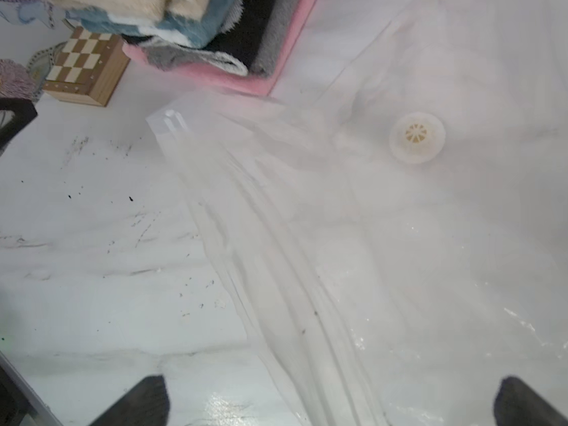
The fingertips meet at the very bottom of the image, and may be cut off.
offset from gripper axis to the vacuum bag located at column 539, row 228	right 0.172 metres, then down 0.054 metres
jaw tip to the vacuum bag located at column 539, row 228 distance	0.256 metres
